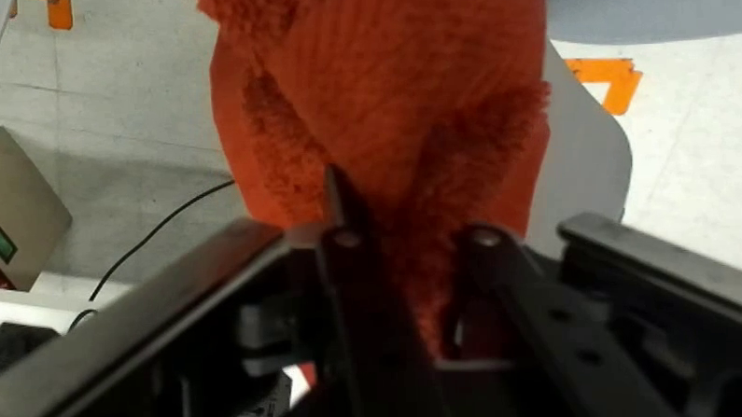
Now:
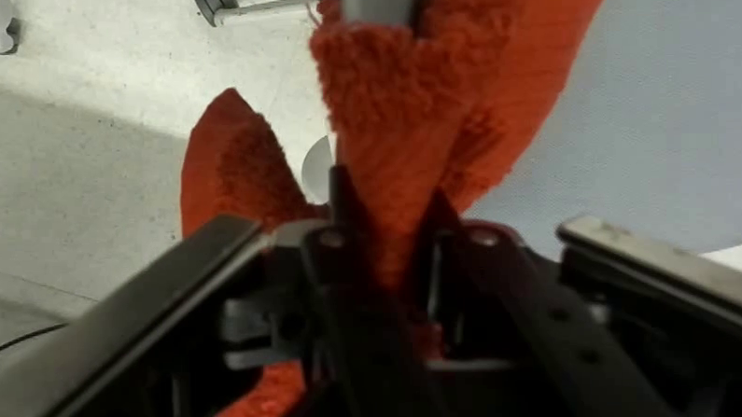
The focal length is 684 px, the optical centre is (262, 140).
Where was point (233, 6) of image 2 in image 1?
out of view
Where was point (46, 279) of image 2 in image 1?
[210, 145]
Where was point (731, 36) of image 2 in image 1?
out of view
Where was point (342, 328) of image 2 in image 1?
on the gripper
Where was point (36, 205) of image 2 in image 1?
[190, 82]
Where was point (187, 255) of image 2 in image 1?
on the gripper
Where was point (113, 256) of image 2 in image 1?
hidden
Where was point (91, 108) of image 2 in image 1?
out of view
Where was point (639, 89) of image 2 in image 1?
out of view
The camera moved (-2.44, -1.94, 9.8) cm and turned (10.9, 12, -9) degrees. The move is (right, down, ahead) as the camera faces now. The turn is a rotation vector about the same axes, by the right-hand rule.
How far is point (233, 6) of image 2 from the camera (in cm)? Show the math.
In image 1: out of view, so can't triangulate
Depth: about 108.4 cm
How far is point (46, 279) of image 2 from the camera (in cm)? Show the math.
In image 1: (210, 145)
Lens distortion: small
With the camera's turn undone = (210, 145) rotated by (-10.9, -12, 9) degrees = (48, 259)
Shift in y = 259 - 279 = -20 px
Pixels from centre = 259 - 140 = 119 px
Depth = (focal length * move down - pixels from centre * move ahead) / shift = (684 * (-1.94) - 119 * 9.8) / (-20) = (-1326.96 - 1166.2) / (-20) = -2493.16 / (-20) = 124.7 cm
